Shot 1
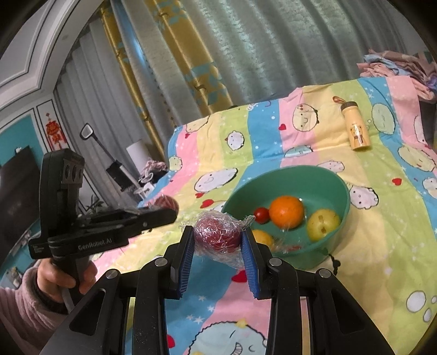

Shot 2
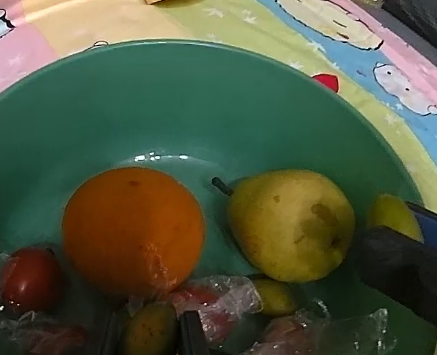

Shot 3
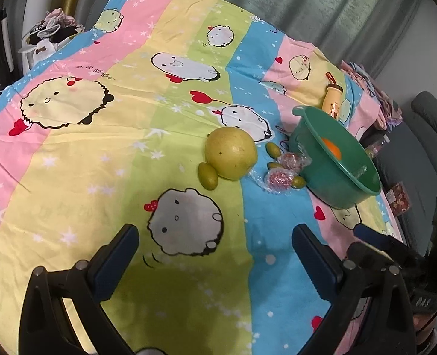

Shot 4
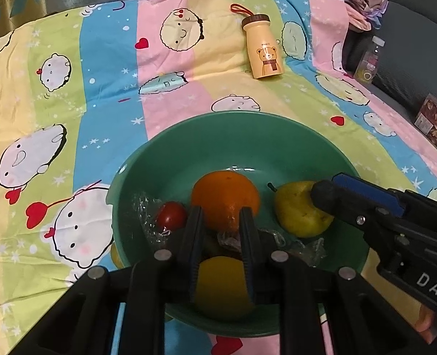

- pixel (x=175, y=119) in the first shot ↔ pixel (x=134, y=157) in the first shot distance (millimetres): 468
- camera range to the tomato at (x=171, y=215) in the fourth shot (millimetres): 205
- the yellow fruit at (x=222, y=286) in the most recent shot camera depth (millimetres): 145
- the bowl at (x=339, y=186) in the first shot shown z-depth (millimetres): 207
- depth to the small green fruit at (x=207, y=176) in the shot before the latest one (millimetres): 187
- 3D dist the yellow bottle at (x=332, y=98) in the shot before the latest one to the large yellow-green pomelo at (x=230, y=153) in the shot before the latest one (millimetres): 556
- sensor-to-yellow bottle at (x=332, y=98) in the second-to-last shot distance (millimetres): 504
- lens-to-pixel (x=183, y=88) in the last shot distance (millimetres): 402
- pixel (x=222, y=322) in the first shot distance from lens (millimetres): 170
